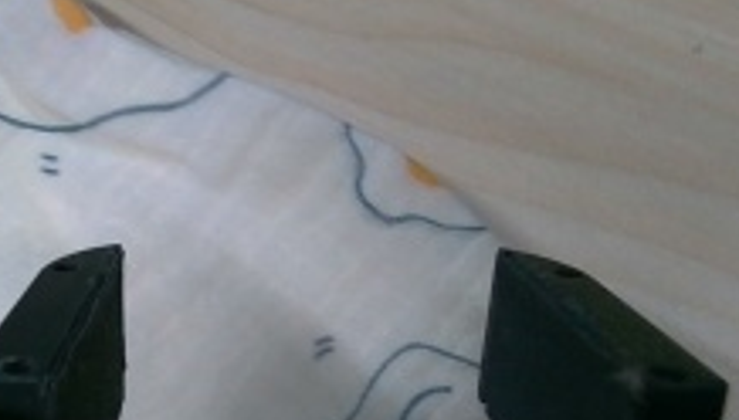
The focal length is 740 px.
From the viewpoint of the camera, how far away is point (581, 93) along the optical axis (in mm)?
158

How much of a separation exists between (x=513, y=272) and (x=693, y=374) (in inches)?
0.97

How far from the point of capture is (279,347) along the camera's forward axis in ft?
0.391

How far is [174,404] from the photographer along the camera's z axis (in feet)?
0.386

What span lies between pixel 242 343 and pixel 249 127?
0.038 meters

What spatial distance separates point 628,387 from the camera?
0.222ft

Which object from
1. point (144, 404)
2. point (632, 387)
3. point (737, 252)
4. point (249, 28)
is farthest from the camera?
point (249, 28)

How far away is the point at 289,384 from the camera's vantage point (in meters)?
0.116

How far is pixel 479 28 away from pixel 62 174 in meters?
0.094

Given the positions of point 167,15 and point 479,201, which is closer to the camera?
point 479,201

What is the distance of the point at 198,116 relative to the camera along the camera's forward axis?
133 mm

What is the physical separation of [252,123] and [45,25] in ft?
0.184

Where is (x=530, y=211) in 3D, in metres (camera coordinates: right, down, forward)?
(0.029, 0.001, 0.147)

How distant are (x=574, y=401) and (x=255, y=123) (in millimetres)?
76

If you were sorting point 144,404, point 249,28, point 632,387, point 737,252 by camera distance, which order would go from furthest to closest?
point 249,28, point 737,252, point 144,404, point 632,387

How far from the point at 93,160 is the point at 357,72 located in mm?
61

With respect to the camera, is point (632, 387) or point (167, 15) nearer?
point (632, 387)

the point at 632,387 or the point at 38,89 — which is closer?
the point at 632,387

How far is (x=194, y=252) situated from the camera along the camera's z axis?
12.8 cm

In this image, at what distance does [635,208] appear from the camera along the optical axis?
0.480 feet

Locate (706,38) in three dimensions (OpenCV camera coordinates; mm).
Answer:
(65, -34, 162)

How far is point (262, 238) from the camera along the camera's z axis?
0.416ft

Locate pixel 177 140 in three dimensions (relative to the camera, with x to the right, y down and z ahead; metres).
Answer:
(-0.036, -0.013, 0.134)
